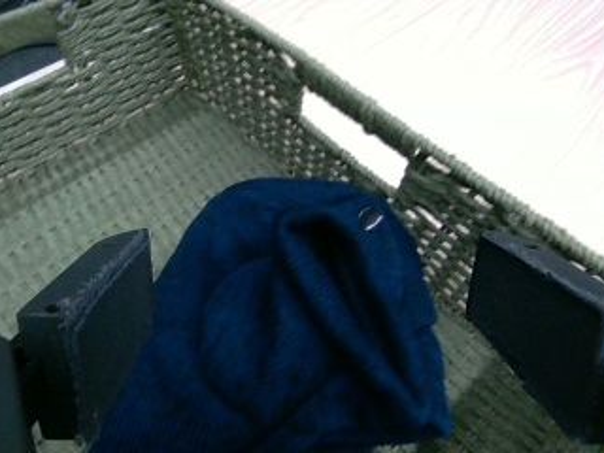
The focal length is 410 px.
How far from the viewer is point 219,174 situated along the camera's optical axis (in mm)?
325

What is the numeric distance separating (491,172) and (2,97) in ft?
1.23

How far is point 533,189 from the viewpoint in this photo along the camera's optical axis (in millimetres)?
342

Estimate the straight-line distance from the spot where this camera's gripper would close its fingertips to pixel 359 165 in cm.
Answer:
15.0

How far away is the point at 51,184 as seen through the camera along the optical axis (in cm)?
31.2

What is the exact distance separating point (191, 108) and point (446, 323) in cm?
27.2

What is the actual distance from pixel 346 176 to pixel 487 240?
0.18 meters

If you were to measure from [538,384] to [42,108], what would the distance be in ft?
1.12

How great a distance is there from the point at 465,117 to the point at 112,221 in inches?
12.46

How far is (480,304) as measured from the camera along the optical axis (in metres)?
0.10

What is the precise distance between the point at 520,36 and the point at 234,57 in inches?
13.34

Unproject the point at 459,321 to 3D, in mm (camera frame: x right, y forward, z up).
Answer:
(102, 273, -62)

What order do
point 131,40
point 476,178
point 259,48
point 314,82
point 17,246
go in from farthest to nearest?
point 131,40 → point 17,246 → point 259,48 → point 314,82 → point 476,178

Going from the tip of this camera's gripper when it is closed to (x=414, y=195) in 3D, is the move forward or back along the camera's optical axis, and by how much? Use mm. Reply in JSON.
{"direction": "forward", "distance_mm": 112}

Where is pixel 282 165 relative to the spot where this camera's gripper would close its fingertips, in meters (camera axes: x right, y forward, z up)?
(-0.018, 0.212, 0.056)

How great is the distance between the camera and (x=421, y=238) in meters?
0.24

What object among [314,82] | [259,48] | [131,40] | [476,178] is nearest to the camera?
[476,178]

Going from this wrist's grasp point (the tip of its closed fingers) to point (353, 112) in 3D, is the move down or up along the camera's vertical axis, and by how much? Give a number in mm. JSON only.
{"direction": "up", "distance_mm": 68}

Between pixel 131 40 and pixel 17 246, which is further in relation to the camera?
pixel 131 40

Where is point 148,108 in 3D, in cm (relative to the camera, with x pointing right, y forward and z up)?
(-13.8, 35.8, 10.6)

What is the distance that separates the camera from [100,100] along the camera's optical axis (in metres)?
0.32

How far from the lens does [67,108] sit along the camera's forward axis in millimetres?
306

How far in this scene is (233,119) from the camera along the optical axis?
0.35 metres

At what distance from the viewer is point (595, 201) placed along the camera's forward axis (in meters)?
0.34

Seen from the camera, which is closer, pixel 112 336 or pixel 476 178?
pixel 112 336

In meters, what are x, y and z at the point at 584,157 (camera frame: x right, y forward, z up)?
(0.240, 0.364, 0.059)

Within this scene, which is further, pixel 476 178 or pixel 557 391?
pixel 476 178
